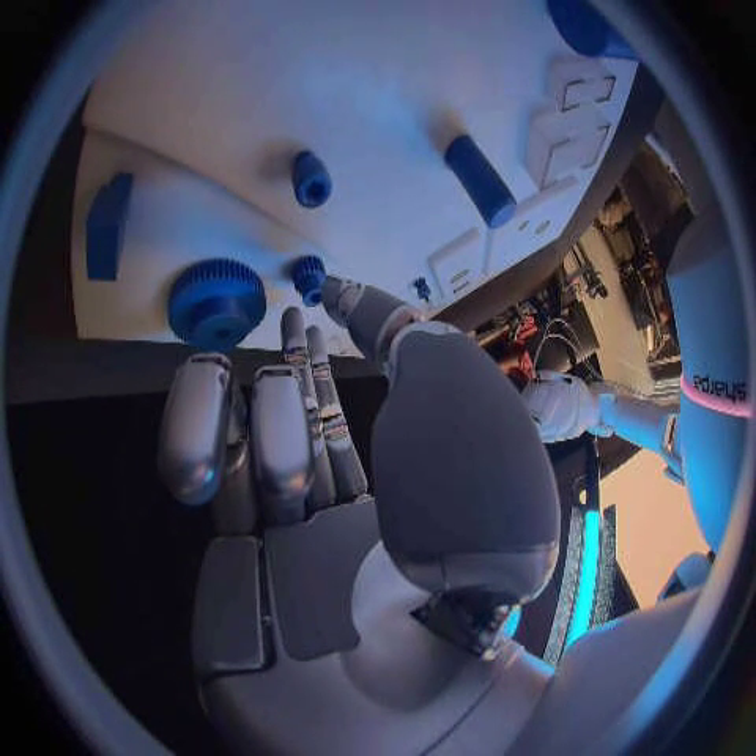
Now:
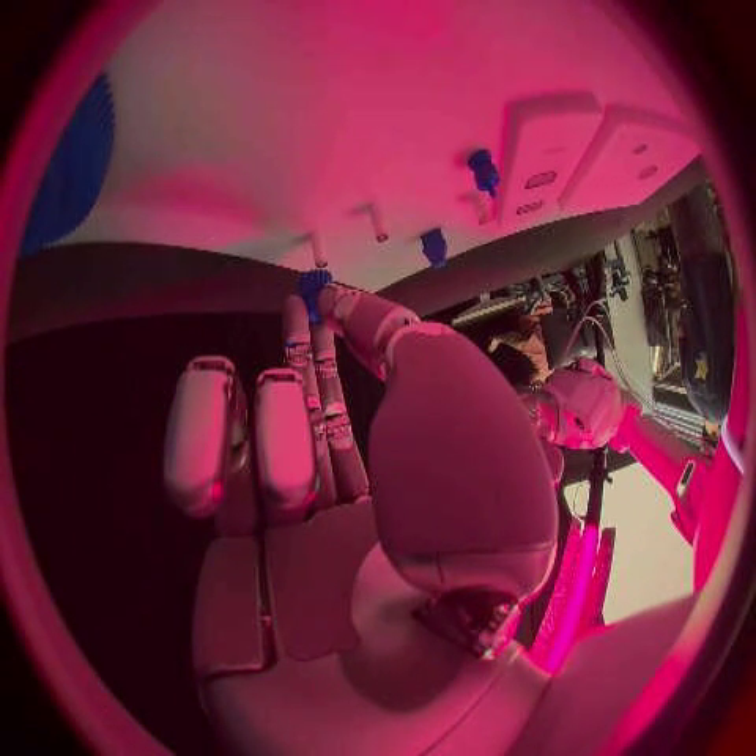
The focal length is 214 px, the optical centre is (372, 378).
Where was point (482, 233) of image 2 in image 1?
[438, 306]
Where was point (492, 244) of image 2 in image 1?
[449, 309]
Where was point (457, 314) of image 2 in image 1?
hidden
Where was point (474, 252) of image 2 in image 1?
[438, 317]
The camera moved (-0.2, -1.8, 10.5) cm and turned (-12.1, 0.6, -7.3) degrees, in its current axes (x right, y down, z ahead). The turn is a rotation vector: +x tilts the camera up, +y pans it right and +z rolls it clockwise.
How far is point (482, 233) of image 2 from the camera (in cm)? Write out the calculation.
Same point in image 1: (438, 306)
Lens distortion: too large to triangulate
Estimated depth ≈ 18.5 cm
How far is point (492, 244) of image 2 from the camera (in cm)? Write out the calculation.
Same point in image 1: (449, 309)
Lens distortion: too large to triangulate
Estimated depth ≈ 21.7 cm
